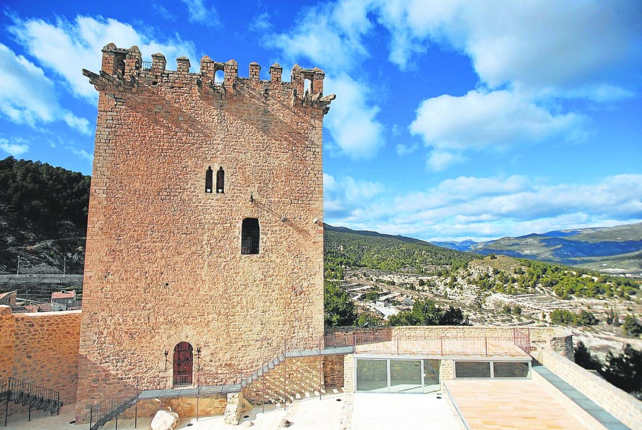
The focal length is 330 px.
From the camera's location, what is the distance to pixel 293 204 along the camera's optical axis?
419 inches

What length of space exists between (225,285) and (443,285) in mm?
38164

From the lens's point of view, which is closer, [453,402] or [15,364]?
[453,402]

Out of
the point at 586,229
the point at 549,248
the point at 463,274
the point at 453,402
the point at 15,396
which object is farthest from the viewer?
the point at 463,274

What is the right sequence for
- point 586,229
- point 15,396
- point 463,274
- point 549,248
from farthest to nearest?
point 463,274 > point 549,248 > point 586,229 > point 15,396

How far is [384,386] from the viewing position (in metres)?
9.97

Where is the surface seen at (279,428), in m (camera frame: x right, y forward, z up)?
(-1.05, 8.28, -5.33)

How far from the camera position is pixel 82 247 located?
104ft

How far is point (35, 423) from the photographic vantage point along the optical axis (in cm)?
900

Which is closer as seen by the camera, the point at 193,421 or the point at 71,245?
the point at 193,421

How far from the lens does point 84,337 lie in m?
9.18

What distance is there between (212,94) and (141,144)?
8.68ft

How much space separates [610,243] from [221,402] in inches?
507

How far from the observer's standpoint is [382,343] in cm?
1106

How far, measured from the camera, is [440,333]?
12.1m

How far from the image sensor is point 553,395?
8.14m

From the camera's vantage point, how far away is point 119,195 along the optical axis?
32.0ft

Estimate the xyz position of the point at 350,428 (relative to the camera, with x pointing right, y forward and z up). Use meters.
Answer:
(0.69, 7.89, -5.08)

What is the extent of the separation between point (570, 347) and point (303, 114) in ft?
39.4

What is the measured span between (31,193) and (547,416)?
4095 centimetres

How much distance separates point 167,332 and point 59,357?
359cm

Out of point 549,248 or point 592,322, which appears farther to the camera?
point 549,248

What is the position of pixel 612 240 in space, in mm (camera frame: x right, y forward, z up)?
(9270, 10539, -810)
